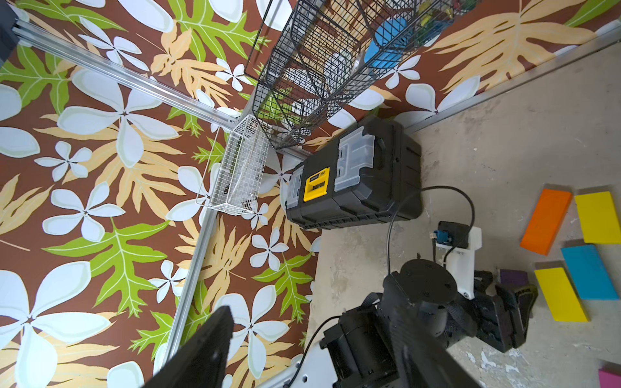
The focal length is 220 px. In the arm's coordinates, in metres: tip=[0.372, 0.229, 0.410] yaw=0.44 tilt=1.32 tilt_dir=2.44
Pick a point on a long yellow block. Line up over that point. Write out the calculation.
Long yellow block: pixel (563, 303)
Spot straight below the gripper: (587, 347)
Offset right in the image ≈ 0.005 m (as if seen from straight overhead; perspective puts the point's pixel left of the landing spot)
Offset up in the image ≈ 0.044 m
Image right, in the arm's axes = (cos(yaw), sin(yaw)) = (cos(0.44), sin(0.44)) = (0.905, 0.426)
Image up, in the arm's axes = (-sin(yaw), cos(yaw)) = (-0.426, 0.905)
Move = offset right × image right + offset up × image up = 0.005 × (0.905, 0.426) + 0.044 × (-0.426, 0.905) = (-0.014, 0.042) m
New position = tip + move = (0.372, 0.229) + (-0.014, 0.042) = (0.358, 0.271) m
Distance to move = √((-0.014)² + 0.042²) = 0.044 m
Lined up before the move (within 0.02 m)? 0.044 ≥ 0.02, so no
